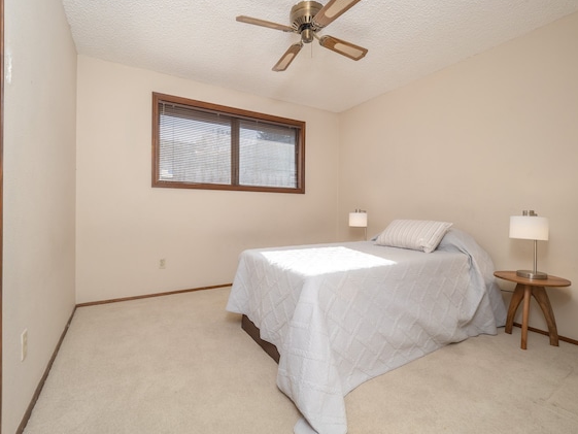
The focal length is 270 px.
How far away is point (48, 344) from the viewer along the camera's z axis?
162 cm

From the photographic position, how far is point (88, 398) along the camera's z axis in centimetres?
139

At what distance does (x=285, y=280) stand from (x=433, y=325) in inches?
43.1

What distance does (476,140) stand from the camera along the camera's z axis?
2.73 metres

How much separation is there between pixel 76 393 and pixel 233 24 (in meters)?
2.71

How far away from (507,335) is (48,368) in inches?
128

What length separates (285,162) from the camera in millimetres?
4007

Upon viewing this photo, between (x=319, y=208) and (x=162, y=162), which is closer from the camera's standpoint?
(x=162, y=162)

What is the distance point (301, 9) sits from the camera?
1848mm

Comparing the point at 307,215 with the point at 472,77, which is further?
the point at 307,215

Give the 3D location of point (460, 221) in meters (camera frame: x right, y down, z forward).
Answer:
(1.75, 0.04, 2.88)

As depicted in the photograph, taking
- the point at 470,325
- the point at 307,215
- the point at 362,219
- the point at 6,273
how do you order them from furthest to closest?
the point at 307,215 > the point at 362,219 > the point at 470,325 > the point at 6,273

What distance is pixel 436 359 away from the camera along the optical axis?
188cm

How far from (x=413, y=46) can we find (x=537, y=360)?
2.66 m

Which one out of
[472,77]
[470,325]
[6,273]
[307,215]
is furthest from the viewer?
[307,215]

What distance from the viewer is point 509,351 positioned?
2022 mm

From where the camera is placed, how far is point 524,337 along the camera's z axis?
205cm

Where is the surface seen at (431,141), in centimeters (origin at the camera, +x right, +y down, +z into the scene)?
(158, -85, 310)

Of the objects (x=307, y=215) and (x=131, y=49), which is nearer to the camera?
(x=131, y=49)

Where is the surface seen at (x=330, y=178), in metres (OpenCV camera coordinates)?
(0.64, -0.61, 4.33)

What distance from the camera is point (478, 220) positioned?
9.00 feet

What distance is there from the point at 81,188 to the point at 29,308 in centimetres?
176

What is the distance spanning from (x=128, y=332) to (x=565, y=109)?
3.85 metres
